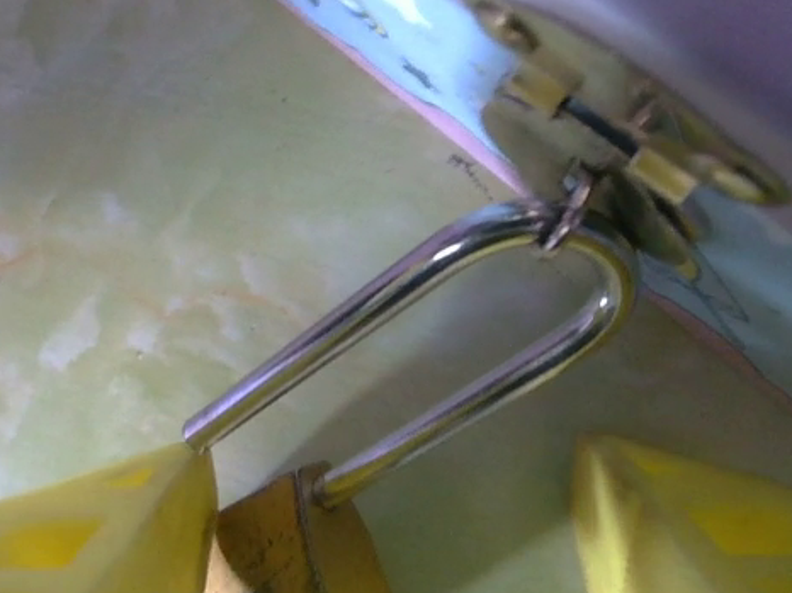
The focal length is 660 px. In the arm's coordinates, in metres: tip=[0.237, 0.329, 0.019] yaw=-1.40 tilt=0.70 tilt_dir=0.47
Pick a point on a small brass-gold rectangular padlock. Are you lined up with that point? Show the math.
Small brass-gold rectangular padlock: at (299, 561)
Where the gripper would land if it went straight down: (392, 471)
Gap right in the image ≈ -0.011 m
Gap up in the image ≈ -0.010 m
Image right, in the arm's axes = (cos(yaw), sin(yaw)) = (cos(-1.40), sin(-1.40)) = (0.170, -0.985)
Image up, in the arm's axes = (-sin(yaw), cos(yaw)) = (0.985, 0.170)
Move = gap right · image right + gap up · image up = -0.011 · (0.170, -0.985) + (-0.010) · (0.985, 0.170) = (-0.012, 0.009) m
New position = tip + move = (0.237, 0.329) + (-0.012, 0.009) = (0.225, 0.338) m
Distance to move = √((-0.012)² + 0.009²) = 0.015 m
Lined up (within 0.02 m)? 0.015 < 0.02, so yes
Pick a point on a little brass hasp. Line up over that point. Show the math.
Little brass hasp: at (597, 136)
Where the gripper would land if it went straight down: (392, 471)
Gap right in the image ≈ 0.029 m
Gap up in the image ≈ 0.031 m
Image right, in the arm's axes = (cos(yaw), sin(yaw)) = (cos(-1.40), sin(-1.40)) = (0.170, -0.985)
Image up, in the arm's axes = (-sin(yaw), cos(yaw)) = (0.985, 0.170)
Move = gap right · image right + gap up · image up = 0.029 · (0.170, -0.985) + 0.031 · (0.985, 0.170) = (0.035, -0.023) m
New position = tip + move = (0.237, 0.329) + (0.035, -0.023) = (0.272, 0.306) m
Distance to move = √(0.035² + (-0.023)²) = 0.042 m
Already lined up (within 0.02 m)? 0.042 ≥ 0.02, so no
